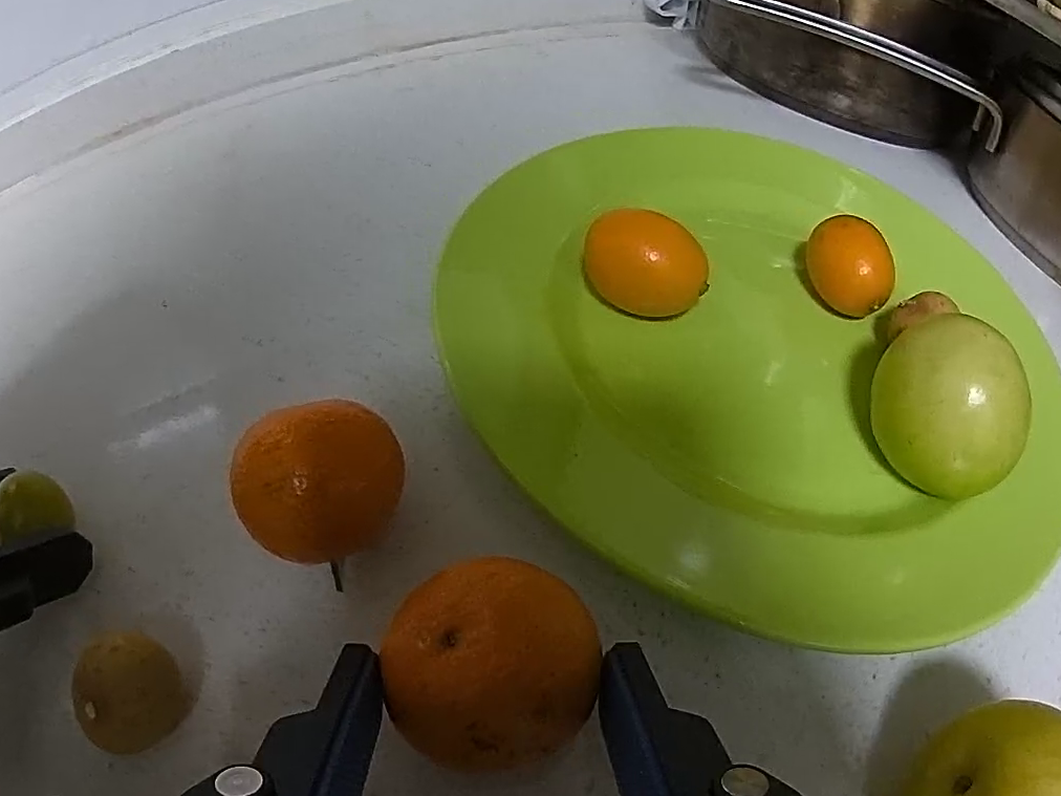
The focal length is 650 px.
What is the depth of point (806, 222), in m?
0.219
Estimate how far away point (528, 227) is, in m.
0.202
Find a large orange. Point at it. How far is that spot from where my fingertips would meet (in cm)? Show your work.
Where the fingertips would meet: pixel (496, 662), depth ~ 12.9 cm
Large orange: pixel (490, 651), depth ~ 10.4 cm
Forward = object depth - fingertip depth = 10.4 - 12.9 = -2.5 cm
Right of the fingertips ~ -0.1 cm
Down from the fingertips ~ -0.9 cm
Total distance = sqrt(forward**2 + right**2 + down**2) = sqrt((-2.5)**2 + (-0.1)**2 + (-0.9)**2) = 2.7 cm
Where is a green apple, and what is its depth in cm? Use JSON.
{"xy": [950, 386], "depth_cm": 12.9}
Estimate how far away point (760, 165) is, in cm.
22.7
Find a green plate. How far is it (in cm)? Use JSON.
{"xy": [705, 448], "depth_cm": 16.4}
